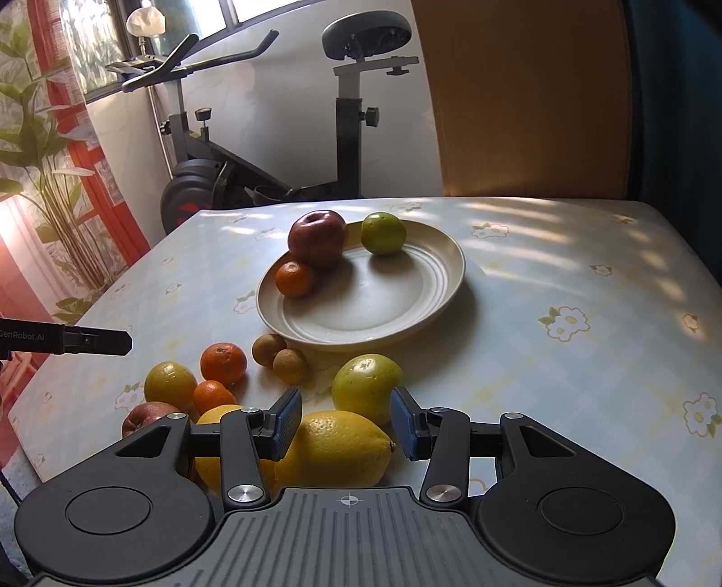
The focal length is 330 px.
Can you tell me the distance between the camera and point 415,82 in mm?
851

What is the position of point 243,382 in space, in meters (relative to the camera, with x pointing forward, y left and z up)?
(0.272, 0.086, -0.056)

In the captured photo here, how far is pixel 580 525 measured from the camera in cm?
4.1

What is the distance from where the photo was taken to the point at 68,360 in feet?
1.221

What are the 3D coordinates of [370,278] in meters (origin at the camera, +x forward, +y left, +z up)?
(0.334, -0.024, 0.036)

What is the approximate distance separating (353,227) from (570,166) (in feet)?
1.144

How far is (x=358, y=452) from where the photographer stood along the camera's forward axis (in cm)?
15.7

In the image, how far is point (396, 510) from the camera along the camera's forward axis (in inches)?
2.06

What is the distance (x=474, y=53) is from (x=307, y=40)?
2.629 ft

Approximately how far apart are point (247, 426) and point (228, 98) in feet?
4.449

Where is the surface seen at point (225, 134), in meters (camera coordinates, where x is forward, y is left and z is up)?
(1.159, 0.485, 0.729)

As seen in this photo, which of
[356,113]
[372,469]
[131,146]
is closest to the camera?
[372,469]

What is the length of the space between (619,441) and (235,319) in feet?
1.172

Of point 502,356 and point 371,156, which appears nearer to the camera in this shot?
point 502,356

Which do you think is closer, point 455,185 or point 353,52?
point 455,185

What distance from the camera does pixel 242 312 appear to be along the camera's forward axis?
1.149 feet

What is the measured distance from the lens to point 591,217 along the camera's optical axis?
344 mm

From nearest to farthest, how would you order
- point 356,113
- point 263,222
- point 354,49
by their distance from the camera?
point 263,222
point 354,49
point 356,113

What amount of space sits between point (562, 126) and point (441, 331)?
0.376 meters

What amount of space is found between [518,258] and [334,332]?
20.2 centimetres

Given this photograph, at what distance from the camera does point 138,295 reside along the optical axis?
0.453 metres

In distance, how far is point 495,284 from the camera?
0.958 ft

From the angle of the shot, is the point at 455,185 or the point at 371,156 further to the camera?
the point at 371,156
